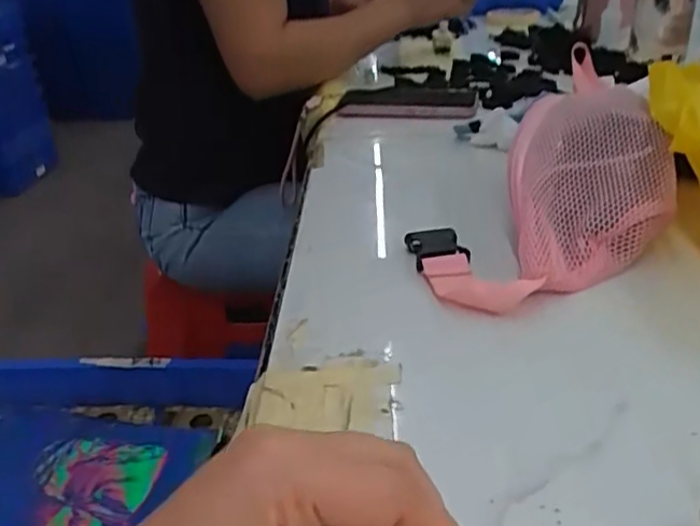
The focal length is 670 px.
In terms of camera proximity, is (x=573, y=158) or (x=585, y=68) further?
(x=585, y=68)

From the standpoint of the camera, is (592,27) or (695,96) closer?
(695,96)

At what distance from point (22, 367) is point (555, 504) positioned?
26.18 inches

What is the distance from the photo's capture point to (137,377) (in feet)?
2.465

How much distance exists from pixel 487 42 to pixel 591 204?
84.0cm

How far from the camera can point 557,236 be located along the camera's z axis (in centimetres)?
43.9

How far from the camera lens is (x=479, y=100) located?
31.80 inches

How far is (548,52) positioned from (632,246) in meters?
0.596

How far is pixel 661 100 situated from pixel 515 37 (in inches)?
24.86

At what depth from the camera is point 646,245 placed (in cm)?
45.2

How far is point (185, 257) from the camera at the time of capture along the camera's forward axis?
3.133ft

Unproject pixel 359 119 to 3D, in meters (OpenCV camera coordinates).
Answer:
(0.010, -0.162, 0.753)

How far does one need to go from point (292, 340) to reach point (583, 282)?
0.624 ft

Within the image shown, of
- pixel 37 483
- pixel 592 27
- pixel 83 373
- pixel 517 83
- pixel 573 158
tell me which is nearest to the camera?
pixel 573 158

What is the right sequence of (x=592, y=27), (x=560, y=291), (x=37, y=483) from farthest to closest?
(x=592, y=27), (x=37, y=483), (x=560, y=291)

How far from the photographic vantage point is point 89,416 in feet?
2.468

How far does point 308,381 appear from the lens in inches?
14.69

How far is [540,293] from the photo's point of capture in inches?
16.29

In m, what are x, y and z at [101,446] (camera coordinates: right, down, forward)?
(-0.268, 0.198, 0.722)

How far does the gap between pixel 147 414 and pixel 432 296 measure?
0.448 meters

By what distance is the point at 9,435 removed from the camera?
735 mm

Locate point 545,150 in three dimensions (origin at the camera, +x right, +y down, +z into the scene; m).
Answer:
(0.143, -0.082, 0.489)

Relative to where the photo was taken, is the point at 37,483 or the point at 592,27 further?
the point at 592,27
